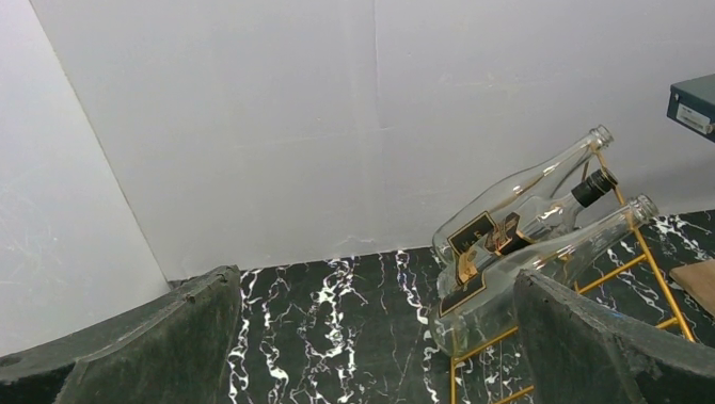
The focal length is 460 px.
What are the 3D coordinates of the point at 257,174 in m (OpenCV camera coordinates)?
(-0.155, -0.043, 0.736)

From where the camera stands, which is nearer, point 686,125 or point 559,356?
point 559,356

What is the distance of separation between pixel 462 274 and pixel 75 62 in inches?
23.39

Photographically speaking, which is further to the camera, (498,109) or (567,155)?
(498,109)

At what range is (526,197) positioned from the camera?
2.054 feet

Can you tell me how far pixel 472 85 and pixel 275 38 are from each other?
28.6 centimetres

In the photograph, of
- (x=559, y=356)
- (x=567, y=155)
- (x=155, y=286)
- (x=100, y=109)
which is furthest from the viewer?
(x=155, y=286)

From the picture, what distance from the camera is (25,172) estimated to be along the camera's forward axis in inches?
21.30

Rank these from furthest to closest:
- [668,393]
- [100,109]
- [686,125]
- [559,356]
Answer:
[100,109]
[686,125]
[559,356]
[668,393]

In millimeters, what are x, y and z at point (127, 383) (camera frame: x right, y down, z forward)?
(-42, 34, 86)

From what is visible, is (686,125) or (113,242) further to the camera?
(113,242)

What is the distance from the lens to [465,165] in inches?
29.39

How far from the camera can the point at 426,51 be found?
0.65 meters

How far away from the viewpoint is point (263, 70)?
65.6cm

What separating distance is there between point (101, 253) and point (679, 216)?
958 mm

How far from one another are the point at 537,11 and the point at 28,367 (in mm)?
697

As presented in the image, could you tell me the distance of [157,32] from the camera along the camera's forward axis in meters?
0.62

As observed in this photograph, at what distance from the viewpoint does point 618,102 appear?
70.6cm

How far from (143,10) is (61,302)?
0.38 metres

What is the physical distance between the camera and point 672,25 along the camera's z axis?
64.9 centimetres

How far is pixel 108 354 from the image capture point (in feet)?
0.27

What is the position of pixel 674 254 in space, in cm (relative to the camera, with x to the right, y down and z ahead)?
(52.3, 8.6, 72.2)

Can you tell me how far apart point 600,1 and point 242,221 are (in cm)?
62.9
